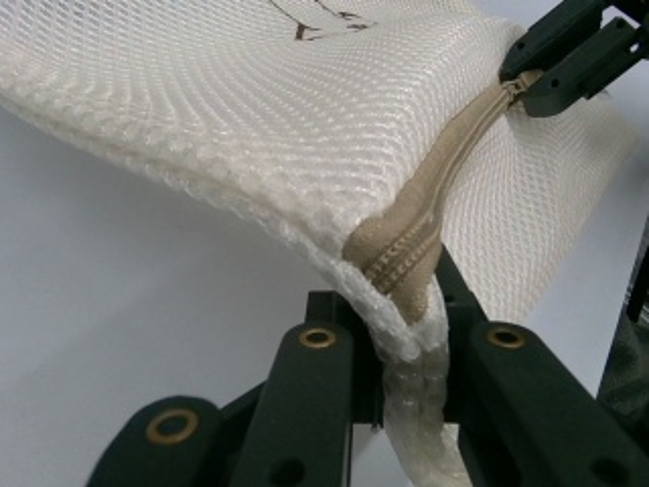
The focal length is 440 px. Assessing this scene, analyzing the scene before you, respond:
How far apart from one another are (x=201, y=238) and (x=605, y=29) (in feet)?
0.521

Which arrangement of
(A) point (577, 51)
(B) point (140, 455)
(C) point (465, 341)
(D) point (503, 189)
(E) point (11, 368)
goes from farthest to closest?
1. (D) point (503, 189)
2. (A) point (577, 51)
3. (E) point (11, 368)
4. (C) point (465, 341)
5. (B) point (140, 455)

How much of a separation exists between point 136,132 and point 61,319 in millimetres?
55

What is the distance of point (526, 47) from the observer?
169mm

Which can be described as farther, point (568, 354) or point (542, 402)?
point (568, 354)

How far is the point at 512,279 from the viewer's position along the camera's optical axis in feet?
0.535

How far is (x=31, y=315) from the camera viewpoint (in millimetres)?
109

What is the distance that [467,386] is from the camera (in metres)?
0.069

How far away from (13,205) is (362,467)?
11.6 cm

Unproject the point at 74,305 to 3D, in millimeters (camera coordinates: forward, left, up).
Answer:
(114, 64, -16)

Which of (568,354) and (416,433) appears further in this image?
(568,354)

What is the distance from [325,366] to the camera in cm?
6.0

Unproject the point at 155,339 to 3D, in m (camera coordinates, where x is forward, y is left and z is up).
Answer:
(0.116, 0.044, -0.025)

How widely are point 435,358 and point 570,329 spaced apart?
0.423 feet

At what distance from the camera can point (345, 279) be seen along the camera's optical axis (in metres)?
0.071

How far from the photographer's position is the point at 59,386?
103 millimetres

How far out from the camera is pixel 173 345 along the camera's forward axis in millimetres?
117
